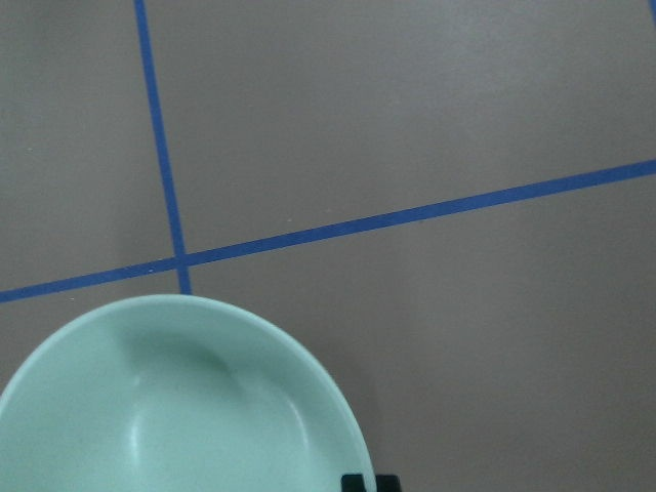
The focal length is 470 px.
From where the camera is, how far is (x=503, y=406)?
1.100 feet

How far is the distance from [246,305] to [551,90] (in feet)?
0.922

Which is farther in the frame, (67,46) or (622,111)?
(67,46)

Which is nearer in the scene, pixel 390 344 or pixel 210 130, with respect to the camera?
pixel 390 344

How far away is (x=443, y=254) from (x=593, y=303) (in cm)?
10.7

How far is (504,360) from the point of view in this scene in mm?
337

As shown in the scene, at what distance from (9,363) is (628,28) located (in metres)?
0.571

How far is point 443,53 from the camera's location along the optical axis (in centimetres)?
35.9

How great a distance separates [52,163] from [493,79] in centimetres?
38.3

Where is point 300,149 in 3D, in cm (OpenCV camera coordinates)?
(-2.2, -7.6, 37.8)

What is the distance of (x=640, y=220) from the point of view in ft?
1.064

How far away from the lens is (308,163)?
376 millimetres

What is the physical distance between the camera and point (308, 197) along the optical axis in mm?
374

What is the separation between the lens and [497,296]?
1.117 ft

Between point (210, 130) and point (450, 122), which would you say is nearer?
point (450, 122)

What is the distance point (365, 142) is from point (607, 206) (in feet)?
0.584

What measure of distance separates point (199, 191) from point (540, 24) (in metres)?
0.292

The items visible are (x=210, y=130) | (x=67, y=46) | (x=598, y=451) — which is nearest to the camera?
(x=598, y=451)

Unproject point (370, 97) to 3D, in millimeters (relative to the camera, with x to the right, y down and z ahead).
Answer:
(33, -114, 369)

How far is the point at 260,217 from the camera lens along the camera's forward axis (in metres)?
0.382

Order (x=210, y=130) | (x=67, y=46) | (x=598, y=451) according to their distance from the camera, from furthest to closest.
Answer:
(x=67, y=46) → (x=210, y=130) → (x=598, y=451)

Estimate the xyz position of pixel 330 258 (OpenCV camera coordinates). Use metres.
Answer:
(0.002, 0.011, 0.368)

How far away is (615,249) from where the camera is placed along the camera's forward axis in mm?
327
